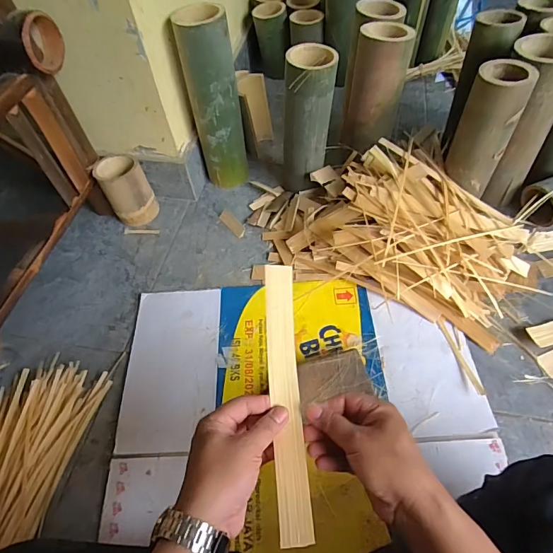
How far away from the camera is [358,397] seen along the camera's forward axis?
41.3cm

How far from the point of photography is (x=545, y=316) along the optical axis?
2.153ft

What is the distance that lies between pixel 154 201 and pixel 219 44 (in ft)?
1.075

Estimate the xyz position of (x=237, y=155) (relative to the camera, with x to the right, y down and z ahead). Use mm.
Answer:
(-82, -253, 843)

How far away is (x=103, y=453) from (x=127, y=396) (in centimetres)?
8.3

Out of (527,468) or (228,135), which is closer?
(527,468)

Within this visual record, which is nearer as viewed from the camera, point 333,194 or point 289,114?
point 289,114

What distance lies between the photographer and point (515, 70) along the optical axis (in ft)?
1.948

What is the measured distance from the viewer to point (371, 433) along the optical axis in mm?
370

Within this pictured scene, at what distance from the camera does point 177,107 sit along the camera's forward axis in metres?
0.759

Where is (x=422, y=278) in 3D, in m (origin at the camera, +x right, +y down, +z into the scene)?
(0.235, 0.003, 0.647)

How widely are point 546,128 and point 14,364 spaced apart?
0.976m

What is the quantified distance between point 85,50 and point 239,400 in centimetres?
62.7

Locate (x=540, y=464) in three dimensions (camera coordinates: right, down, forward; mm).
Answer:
(254, 181, 386)

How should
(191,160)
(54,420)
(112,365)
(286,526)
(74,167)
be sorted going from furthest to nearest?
(191,160) → (74,167) → (112,365) → (54,420) → (286,526)

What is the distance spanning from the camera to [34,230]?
30.19 inches

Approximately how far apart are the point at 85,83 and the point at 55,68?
104 mm

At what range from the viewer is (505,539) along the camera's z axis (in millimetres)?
347

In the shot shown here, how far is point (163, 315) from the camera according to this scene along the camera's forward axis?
698 mm

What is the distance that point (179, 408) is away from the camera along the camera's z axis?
1.981 ft

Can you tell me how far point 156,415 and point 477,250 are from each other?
57.1 centimetres

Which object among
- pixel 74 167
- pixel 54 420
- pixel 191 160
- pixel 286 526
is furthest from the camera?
pixel 191 160
